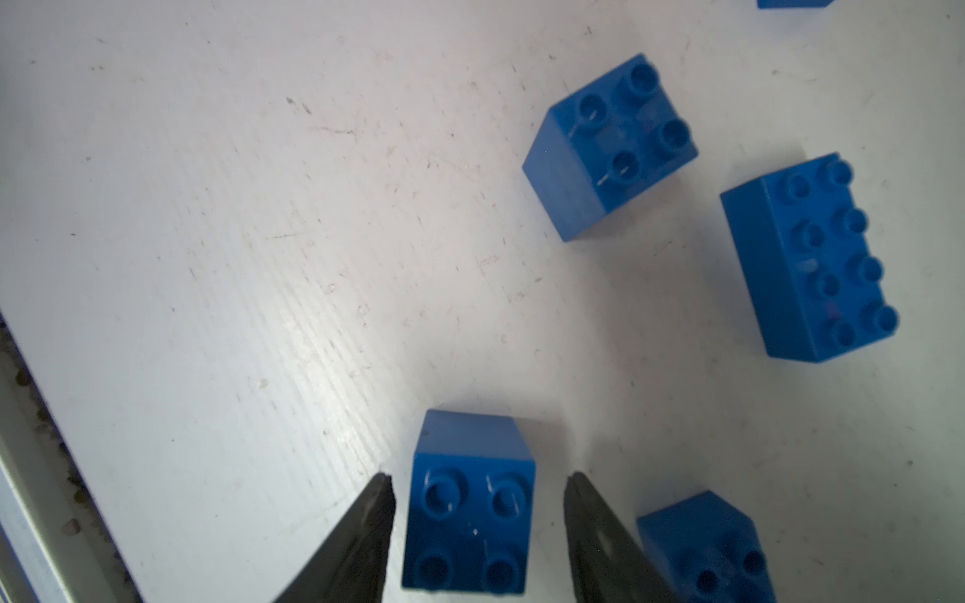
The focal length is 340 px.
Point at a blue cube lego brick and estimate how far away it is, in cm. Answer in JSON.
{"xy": [470, 500], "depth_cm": 8.4}
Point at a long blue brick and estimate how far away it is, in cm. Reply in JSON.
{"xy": [809, 261], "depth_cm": 11.7}
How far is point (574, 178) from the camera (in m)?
0.098
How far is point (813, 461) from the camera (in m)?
0.132
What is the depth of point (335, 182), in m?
0.123
